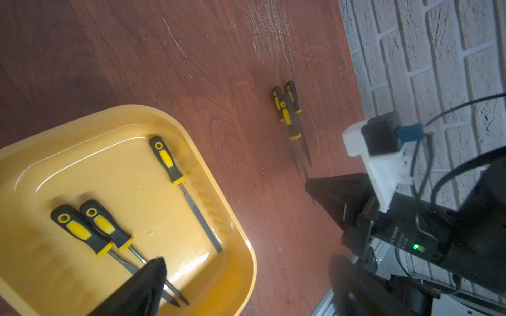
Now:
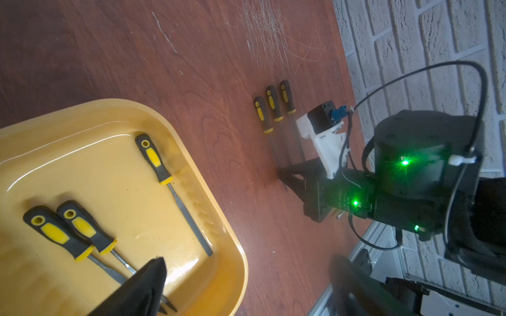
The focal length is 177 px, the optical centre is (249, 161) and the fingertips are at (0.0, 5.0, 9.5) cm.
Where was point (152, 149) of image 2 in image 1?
[165, 151]
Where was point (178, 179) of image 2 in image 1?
[189, 179]
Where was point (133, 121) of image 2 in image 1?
[147, 124]
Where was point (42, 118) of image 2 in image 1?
[67, 125]
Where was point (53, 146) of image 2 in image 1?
[75, 149]
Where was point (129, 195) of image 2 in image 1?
[144, 194]
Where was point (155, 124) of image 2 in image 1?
[168, 127]
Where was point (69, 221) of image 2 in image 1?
[91, 219]
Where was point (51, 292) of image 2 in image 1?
[75, 284]
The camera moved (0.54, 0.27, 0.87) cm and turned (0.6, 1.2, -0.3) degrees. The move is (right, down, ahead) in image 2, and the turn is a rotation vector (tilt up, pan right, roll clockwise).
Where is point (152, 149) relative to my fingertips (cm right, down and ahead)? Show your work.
In image 1: (165, 151)
Lens distortion: small
Without the rotation = (165, 151) rotated by (-0.6, -1.2, 0.3) degrees = (161, 152)
Parallax in x = 161 − 152 = 9 px, too small to triangulate
Estimated depth ≈ 21.0 cm
Right of the camera = (x − centre x) × depth / focal length = (152 − 249) × 21.0 / 177 = -11.5 cm
Down from the camera = (y − centre y) × depth / focal length = (149 − 161) × 21.0 / 177 = -1.4 cm
From the fingertips = (right, down, depth) − fingertips = (-11.5, -1.4, 21.0) − (0.0, 5.0, 9.5) = (-11.5, -6.4, 11.5) cm
Would closing now pinch that exact spot? no
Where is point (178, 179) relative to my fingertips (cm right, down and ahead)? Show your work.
In image 1: (189, 179)
Lens distortion: small
Without the rotation = (189, 179) rotated by (-0.6, -1.2, 0.3) degrees = (185, 181)
Parallax in x = 185 − 178 = 7 px, too small to triangulate
Estimated depth ≈ 23.2 cm
Right of the camera ≈ -9.4 cm
Down from the camera ≈ 2.2 cm
From the fingertips = (right, down, depth) − fingertips = (-9.4, 2.2, 23.2) − (0.0, 5.0, 9.5) = (-9.4, -2.8, 13.7) cm
Would closing now pinch that exact spot? no
